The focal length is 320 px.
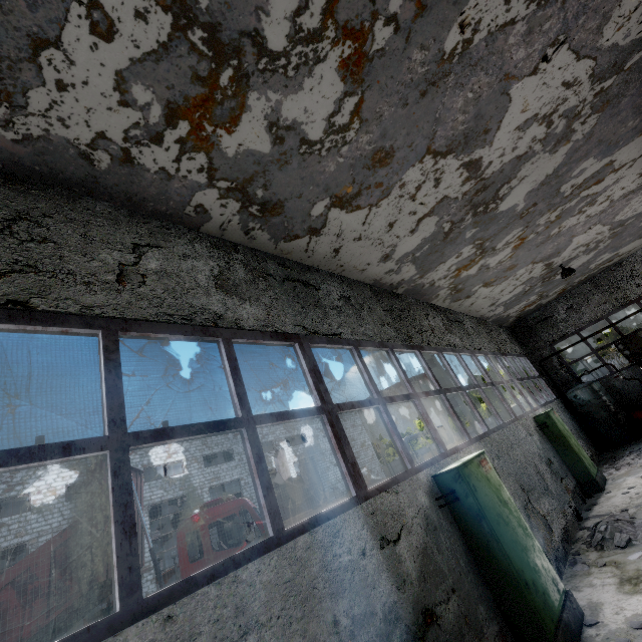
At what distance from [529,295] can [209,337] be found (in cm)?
1510

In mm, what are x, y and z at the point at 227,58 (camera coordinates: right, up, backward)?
(-972, 2720, -3328)

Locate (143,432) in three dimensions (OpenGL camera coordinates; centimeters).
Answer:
(-157, -99, -285)

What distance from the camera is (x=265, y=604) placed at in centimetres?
265

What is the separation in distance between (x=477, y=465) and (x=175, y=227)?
6128 mm

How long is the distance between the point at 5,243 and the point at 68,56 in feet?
5.87

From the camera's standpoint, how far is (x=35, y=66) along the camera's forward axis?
2.87 m

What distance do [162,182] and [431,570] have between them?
600cm

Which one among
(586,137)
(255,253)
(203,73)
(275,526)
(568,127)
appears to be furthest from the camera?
(586,137)

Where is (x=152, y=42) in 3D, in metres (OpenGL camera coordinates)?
(-1.58, 2.62, -3.02)

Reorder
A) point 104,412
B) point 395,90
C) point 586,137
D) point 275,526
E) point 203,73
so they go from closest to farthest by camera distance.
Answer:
point 104,412 < point 275,526 < point 203,73 < point 395,90 < point 586,137

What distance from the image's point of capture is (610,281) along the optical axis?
15453mm

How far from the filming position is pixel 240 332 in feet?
14.2

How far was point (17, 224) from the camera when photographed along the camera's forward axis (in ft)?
10.4

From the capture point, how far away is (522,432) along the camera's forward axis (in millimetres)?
9234

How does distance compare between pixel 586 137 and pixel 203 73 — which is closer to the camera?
pixel 203 73

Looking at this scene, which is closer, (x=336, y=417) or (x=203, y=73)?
(x=203, y=73)

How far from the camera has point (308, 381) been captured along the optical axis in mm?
4758

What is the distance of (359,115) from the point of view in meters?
4.38

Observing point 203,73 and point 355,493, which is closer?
point 203,73

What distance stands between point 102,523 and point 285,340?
721 centimetres

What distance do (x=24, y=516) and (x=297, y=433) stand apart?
71.2 ft

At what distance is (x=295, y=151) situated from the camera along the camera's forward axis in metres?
4.48
